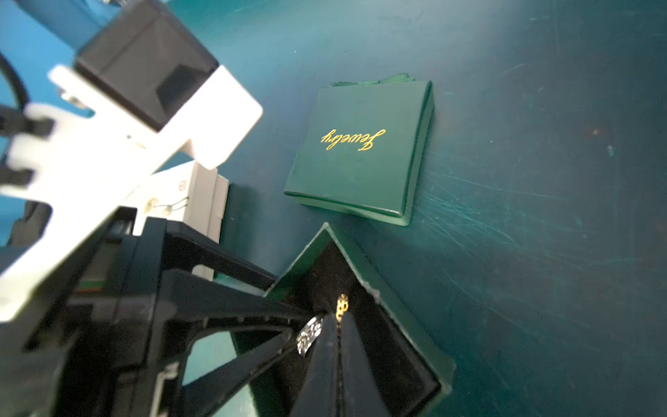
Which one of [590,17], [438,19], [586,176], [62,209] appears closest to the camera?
[62,209]

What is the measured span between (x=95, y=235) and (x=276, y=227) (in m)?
0.107

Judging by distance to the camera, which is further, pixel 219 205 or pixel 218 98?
pixel 219 205

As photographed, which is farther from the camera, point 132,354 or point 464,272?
point 464,272

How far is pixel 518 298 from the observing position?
110mm

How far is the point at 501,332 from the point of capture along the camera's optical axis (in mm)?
108

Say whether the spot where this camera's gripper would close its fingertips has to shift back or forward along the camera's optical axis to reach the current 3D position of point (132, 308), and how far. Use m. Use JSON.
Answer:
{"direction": "back", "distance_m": 0.020}

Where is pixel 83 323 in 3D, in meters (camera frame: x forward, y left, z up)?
(0.069, 0.074, -0.033)

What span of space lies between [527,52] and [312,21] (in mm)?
210

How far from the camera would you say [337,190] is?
149mm

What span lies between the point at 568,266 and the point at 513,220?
0.090ft

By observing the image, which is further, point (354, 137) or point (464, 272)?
point (354, 137)

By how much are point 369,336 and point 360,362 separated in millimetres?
55

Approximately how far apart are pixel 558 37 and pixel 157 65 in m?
0.213

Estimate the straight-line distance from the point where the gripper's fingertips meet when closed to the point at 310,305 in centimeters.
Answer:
4.9

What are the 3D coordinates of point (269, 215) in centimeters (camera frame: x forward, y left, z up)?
(19.0, 5.1, -1.0)

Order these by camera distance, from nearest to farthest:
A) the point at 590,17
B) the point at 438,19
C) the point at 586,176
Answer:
the point at 586,176 → the point at 590,17 → the point at 438,19

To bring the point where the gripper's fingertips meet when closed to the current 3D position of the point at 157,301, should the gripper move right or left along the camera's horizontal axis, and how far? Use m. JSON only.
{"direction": "left", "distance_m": 0.060}

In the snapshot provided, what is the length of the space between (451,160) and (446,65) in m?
0.073

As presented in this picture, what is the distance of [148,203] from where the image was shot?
0.199 meters

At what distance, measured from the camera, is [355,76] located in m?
0.203

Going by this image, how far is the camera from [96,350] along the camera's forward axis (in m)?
0.071

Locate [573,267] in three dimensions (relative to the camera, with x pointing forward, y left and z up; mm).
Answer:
(105, -109, -28)

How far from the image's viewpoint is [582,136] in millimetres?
121

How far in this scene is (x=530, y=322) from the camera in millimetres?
105

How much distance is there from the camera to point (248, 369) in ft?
0.359

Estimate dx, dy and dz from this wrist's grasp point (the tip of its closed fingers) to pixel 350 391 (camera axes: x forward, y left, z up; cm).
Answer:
(-3.4, -0.4, 0.5)
